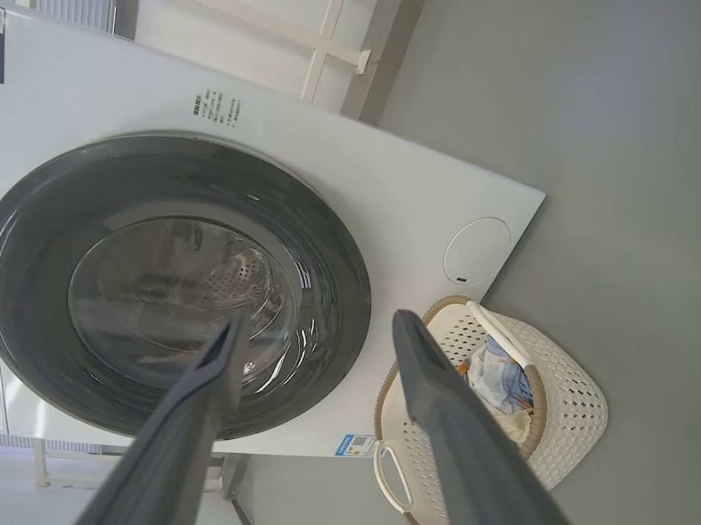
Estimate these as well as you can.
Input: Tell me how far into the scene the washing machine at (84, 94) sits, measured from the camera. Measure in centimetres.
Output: 30.8 cm.
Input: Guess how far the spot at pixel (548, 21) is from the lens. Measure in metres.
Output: 0.629 m.
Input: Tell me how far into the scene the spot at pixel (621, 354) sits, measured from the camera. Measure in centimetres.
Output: 43.0 cm.
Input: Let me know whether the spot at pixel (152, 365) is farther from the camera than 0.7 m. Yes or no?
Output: No.
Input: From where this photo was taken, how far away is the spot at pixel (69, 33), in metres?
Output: 0.282 m.
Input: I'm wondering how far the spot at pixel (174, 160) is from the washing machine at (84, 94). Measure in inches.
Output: 4.4 in.
